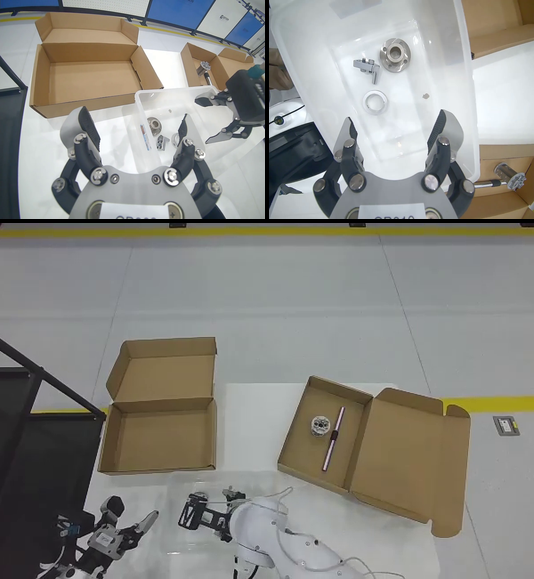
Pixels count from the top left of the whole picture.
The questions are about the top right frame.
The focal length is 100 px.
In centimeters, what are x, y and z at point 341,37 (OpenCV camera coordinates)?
(-10.6, -12.9, 17.8)

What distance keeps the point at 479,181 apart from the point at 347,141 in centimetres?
40.1

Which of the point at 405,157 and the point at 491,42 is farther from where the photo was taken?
the point at 405,157

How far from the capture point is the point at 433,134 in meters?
0.094

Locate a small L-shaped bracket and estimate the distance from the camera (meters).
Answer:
(367, 67), 0.178 meters

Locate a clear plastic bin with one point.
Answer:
(465, 62)

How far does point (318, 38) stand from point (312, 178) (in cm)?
80.2

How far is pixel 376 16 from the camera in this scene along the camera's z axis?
0.170 meters

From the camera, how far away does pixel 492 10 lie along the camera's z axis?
6.73 inches

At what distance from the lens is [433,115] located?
224 millimetres

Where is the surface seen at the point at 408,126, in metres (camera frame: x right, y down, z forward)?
(0.021, 0.047, 0.232)

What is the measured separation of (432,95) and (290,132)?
750 millimetres

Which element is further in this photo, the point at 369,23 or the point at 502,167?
the point at 502,167

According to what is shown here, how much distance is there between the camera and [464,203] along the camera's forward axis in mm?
55

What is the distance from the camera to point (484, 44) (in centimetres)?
14.7

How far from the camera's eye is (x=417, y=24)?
176 mm

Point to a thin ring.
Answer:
(375,102)

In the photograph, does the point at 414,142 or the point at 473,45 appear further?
the point at 414,142

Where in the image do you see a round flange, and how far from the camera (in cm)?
[395,54], 17.9 cm

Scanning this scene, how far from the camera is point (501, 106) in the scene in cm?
22.3

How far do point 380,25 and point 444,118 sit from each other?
0.635ft
